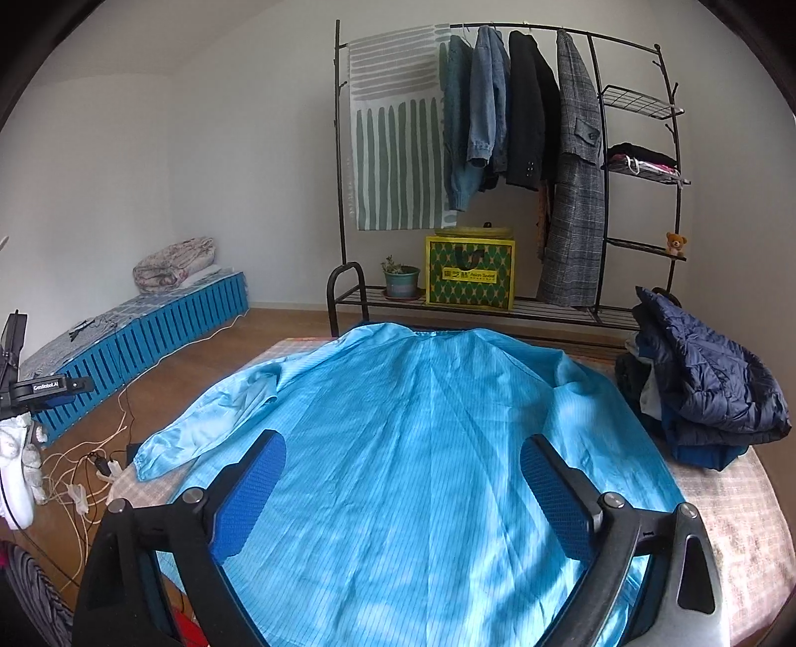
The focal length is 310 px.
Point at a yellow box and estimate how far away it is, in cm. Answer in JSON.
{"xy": [467, 274], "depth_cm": 106.2}
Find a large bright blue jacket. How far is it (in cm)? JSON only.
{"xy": [423, 423], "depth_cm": 45.7}
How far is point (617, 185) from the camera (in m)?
1.063
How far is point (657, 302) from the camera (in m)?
0.383
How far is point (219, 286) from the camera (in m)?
1.830
